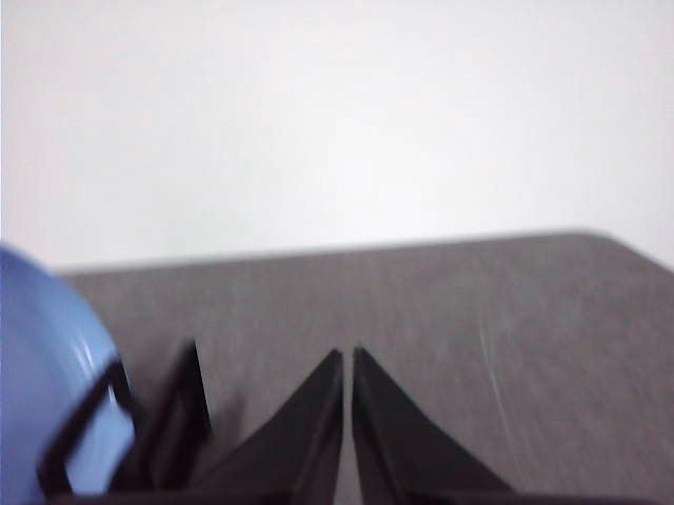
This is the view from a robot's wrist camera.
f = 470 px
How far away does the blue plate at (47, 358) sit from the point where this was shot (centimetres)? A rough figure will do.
Roughly 34 centimetres from the viewpoint.
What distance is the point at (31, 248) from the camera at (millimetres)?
Roughly 720 millimetres.
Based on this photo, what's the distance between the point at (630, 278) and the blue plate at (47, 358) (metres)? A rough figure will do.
About 0.62 metres apart.
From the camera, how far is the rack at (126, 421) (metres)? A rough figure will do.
I'd estimate 0.34 metres.
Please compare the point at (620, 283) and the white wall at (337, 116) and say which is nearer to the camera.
The point at (620, 283) is in front.
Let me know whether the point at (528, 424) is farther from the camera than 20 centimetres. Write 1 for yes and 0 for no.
1
